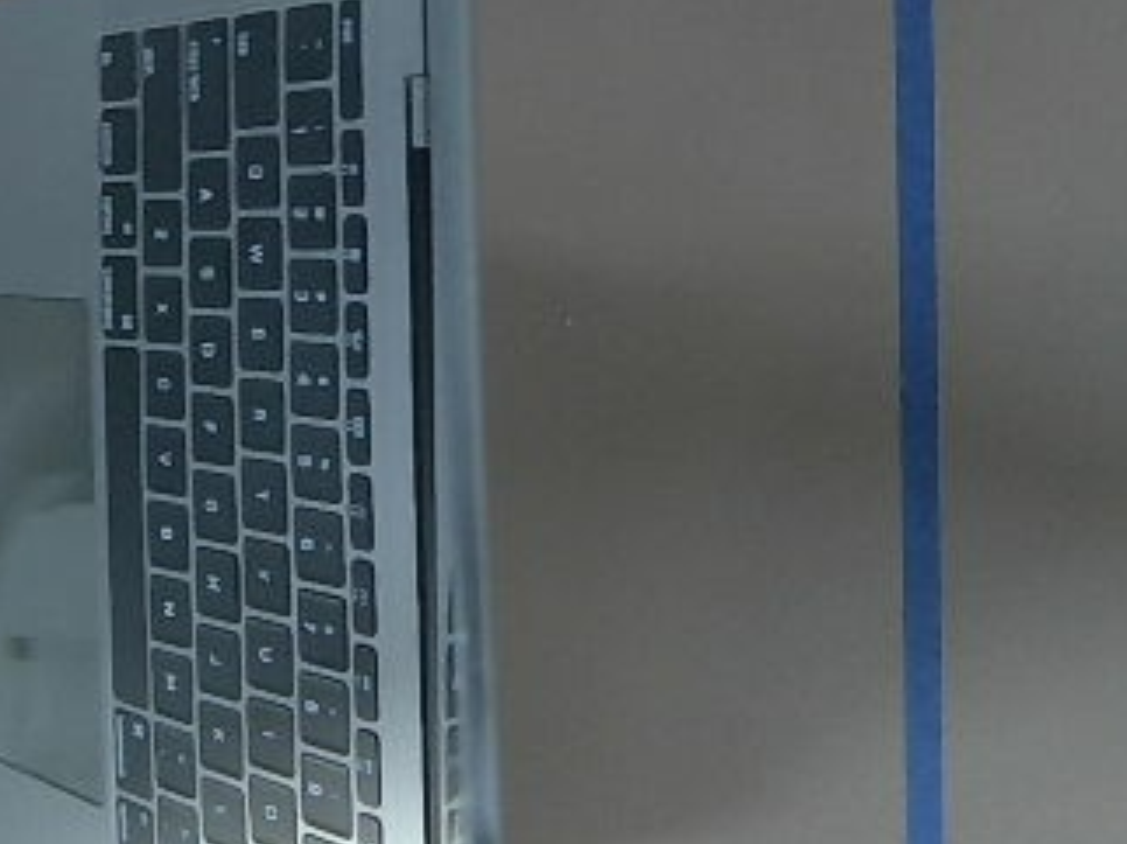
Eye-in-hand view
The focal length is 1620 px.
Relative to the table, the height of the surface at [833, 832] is 0.0 cm.
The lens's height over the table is 46.9 cm.
